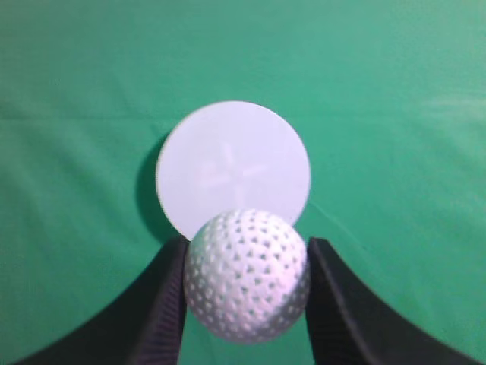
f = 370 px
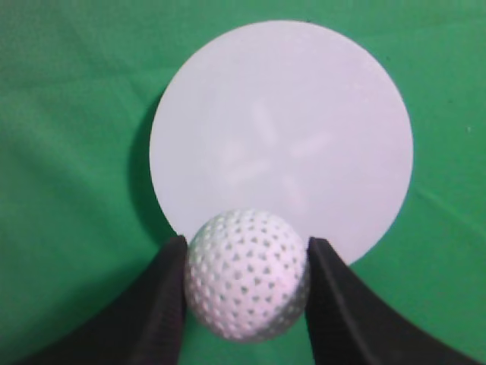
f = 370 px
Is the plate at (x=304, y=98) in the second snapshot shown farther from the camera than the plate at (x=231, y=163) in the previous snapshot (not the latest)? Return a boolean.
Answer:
false
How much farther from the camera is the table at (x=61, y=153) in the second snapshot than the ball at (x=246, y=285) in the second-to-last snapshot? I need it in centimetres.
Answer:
11.0 cm
